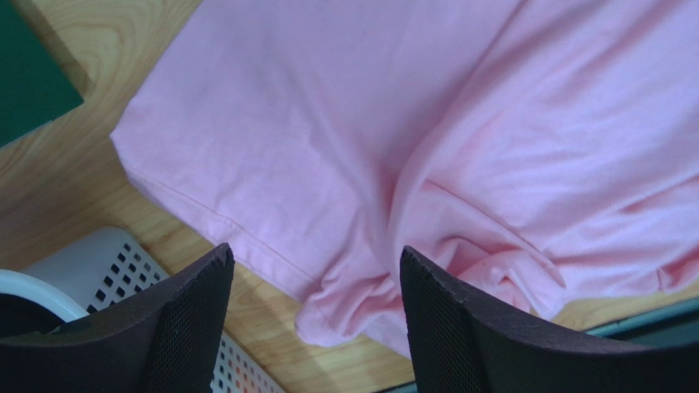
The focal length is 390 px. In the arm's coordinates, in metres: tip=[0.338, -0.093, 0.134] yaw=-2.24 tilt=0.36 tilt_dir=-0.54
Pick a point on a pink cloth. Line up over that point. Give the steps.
Pink cloth: pixel (455, 118)
Spot straight below the gripper: (326, 139)
Gap right in the picture: about 0.074 m
Gap up in the picture: about 0.023 m
Picture right, in the arm's axes = (cos(yaw), sin(yaw)) = (cos(-2.24), sin(-2.24)) = (-0.620, -0.784)
Picture up, in the arm's axes = (-sin(yaw), cos(yaw)) = (0.784, -0.620)
Move = gap right * picture right + gap up * picture up = 0.074 * (-0.620, -0.784) + 0.023 * (0.784, -0.620) = (-0.028, -0.072) m
Target = tip + move = (0.338, -0.093) + (-0.028, -0.072) = (0.310, -0.165) m
Length of the move = sqrt((-0.028)^2 + (-0.072)^2) = 0.077 m
Lined up to begin with (within 0.02 m)? 0.077 >= 0.02, so no
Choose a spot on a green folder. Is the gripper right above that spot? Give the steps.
Green folder: pixel (0, 90)
Spot straight below the gripper: (326, 139)
Gap right in the picture: about -0.160 m
Gap up in the picture: about 0.043 m
Picture right, in the arm's axes = (cos(yaw), sin(yaw)) = (cos(-2.24), sin(-2.24)) = (-0.620, -0.784)
Picture up, in the arm's axes = (-sin(yaw), cos(yaw)) = (0.784, -0.620)
Move = gap right * picture right + gap up * picture up = -0.160 * (-0.620, -0.784) + 0.043 * (0.784, -0.620) = (0.133, 0.099) m
Target = tip + move = (0.338, -0.093) + (0.133, 0.099) = (0.471, 0.006) m
Length of the move = sqrt(0.133^2 + 0.099^2) = 0.166 m
Lined up (within 0.02 m)? 0.166 >= 0.02, so no
